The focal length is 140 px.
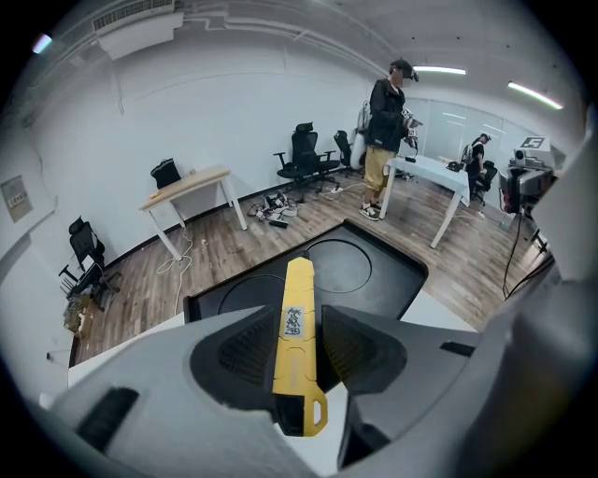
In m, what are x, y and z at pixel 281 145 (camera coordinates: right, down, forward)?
(-0.311, -1.621, 2.246)

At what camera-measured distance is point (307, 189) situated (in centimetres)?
253.3

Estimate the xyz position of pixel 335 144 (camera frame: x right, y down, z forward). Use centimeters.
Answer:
(82.2, -207.0, 279.3)

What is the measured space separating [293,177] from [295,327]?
2190 mm

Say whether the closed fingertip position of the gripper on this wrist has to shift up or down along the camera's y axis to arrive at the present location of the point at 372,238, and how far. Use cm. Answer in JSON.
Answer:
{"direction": "up", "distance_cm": 5.0}

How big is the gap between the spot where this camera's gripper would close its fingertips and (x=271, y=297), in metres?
0.048

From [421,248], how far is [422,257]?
0.425 ft

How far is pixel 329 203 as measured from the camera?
2.040 meters

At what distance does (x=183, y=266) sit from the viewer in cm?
127.3

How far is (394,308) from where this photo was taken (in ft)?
0.360

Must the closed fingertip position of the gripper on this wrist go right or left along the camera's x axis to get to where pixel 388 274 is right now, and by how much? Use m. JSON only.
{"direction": "right", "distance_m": 0.089}

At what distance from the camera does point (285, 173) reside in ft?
6.756

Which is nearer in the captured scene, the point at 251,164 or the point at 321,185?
the point at 251,164

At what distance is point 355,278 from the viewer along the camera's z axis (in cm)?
14.1

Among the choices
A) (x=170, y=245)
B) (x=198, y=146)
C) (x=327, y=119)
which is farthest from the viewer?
(x=327, y=119)

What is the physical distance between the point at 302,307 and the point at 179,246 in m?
2.135

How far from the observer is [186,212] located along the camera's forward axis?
1.899 metres

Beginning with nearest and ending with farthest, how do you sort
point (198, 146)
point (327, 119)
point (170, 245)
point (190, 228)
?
point (170, 245)
point (198, 146)
point (190, 228)
point (327, 119)

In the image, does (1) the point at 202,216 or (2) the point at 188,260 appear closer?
(2) the point at 188,260

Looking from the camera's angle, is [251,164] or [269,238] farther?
[251,164]

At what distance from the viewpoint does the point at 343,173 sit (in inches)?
126.03

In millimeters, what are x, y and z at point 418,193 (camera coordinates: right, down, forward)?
(2285, -819, 2185)

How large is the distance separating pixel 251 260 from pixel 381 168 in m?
1.645

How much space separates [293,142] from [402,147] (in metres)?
3.662

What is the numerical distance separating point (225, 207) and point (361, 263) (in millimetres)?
2538

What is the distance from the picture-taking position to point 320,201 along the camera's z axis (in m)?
2.119

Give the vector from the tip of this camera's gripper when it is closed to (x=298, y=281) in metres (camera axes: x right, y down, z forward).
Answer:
(-0.009, -0.014, 0.008)
